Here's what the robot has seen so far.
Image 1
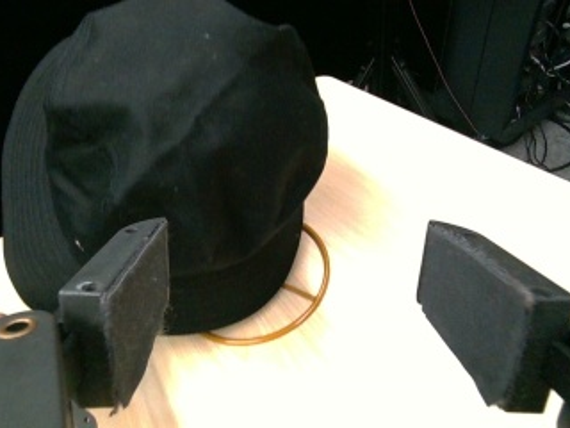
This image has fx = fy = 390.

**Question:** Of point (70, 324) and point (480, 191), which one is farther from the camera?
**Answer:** Point (480, 191) is further away.

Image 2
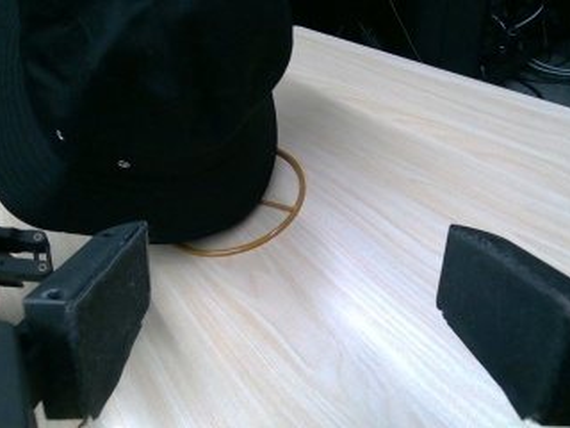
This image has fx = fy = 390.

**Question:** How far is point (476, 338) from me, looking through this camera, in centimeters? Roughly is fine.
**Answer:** Roughly 9cm from the viewpoint.

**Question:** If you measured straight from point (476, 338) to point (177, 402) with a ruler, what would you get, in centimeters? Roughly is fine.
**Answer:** My estimate is 24cm.

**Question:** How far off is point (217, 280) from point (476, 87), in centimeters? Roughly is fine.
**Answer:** About 37cm.

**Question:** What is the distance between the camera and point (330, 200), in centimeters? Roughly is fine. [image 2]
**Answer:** Point (330, 200) sits about 38cm away.

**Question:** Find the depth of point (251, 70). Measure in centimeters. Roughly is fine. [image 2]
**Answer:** Point (251, 70) sits about 24cm away.

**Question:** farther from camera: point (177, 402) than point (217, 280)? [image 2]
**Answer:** no

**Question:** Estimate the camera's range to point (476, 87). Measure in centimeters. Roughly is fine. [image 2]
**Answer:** Looks like 46cm.

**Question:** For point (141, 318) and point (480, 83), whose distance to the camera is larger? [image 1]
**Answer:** Point (480, 83) is farther.

